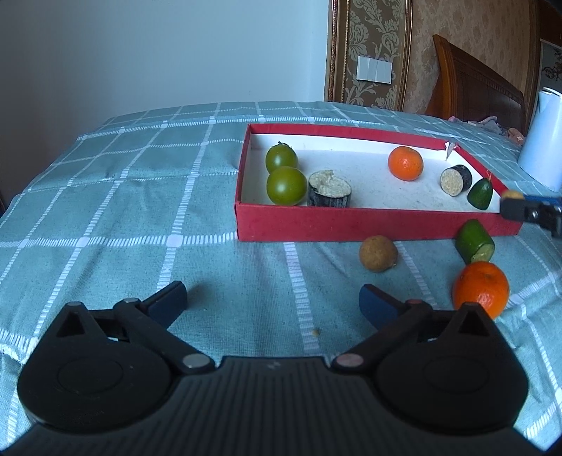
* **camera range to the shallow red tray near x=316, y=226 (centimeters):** 18
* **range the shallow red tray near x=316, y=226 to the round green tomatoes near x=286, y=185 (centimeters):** 5
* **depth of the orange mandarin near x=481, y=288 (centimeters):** 12
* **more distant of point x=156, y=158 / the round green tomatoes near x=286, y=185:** point x=156, y=158
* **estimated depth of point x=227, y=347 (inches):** 5
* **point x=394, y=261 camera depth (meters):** 0.16
